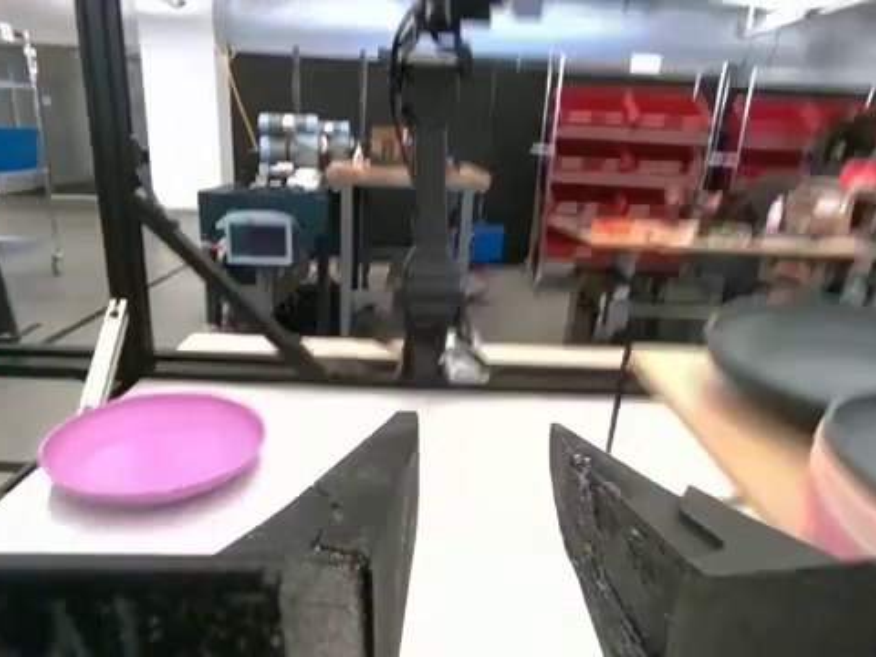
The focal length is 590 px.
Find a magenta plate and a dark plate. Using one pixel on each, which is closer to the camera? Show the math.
Magenta plate: at (154, 448), depth ≈ 56.2 cm
Dark plate: at (807, 354), depth ≈ 42.0 cm
Compare the depths: 42.0 < 56.2
Answer: dark plate
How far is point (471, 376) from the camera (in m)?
0.732
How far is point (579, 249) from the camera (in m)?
3.309
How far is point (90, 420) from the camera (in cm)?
55.8
